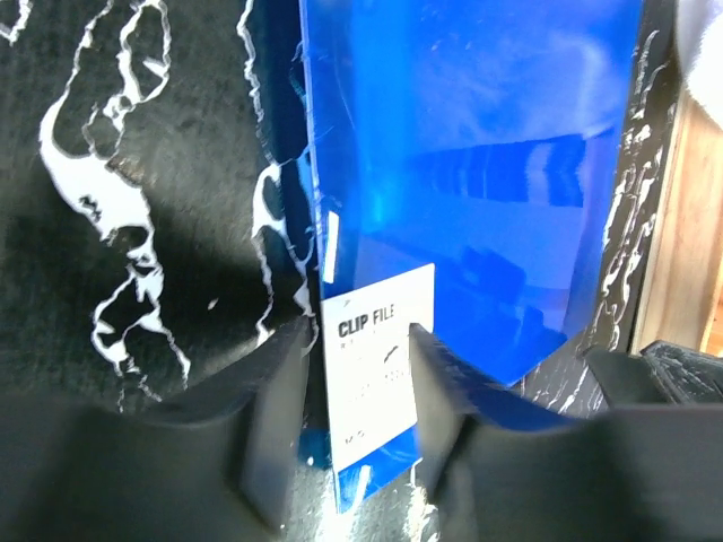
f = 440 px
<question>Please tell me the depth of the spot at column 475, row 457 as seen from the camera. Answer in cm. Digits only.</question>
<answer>6.2</answer>
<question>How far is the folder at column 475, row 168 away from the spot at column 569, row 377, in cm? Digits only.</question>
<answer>22.0</answer>
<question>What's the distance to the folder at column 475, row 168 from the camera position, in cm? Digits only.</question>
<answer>19.7</answer>
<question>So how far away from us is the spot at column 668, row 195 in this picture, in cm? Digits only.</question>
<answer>36.6</answer>
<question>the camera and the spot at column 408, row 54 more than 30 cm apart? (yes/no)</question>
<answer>No</answer>
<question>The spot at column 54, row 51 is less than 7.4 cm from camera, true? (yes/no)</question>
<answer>No</answer>
